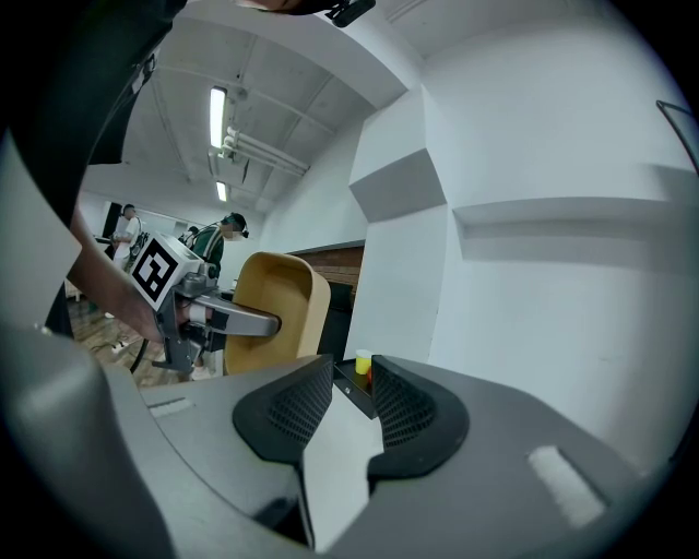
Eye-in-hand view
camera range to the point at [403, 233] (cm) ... 62.4
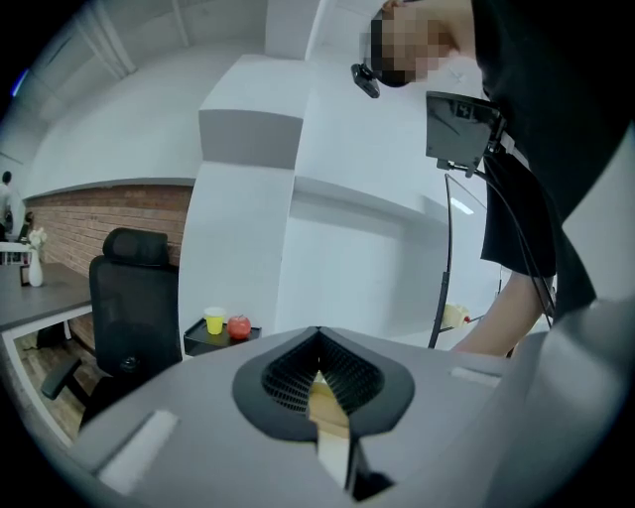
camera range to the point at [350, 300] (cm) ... 79.8
